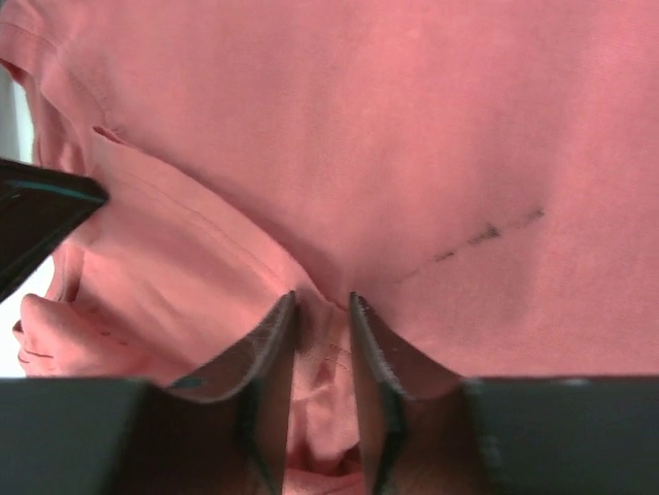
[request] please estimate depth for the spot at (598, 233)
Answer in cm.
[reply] Around 11.3 centimetres.
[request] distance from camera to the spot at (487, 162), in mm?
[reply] 123 millimetres or so.
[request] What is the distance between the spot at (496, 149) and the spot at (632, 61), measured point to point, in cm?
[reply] Somewhere around 3.8 centimetres.
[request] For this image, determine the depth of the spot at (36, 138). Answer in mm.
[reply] The spot at (36, 138) sits about 221 millimetres away.
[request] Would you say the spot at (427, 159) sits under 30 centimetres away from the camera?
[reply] Yep.
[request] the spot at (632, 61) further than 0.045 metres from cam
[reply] Yep.
